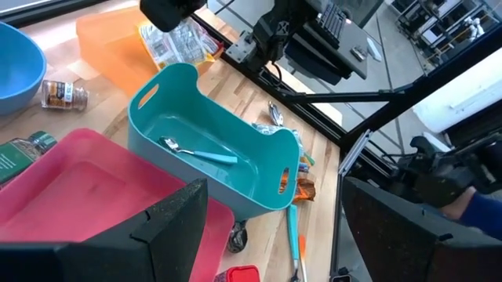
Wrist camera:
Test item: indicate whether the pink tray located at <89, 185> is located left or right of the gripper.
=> left
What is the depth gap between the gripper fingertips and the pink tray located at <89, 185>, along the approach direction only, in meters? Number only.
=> 0.224
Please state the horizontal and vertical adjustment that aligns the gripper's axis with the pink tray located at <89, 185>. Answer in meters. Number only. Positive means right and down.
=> [-0.247, 0.126]
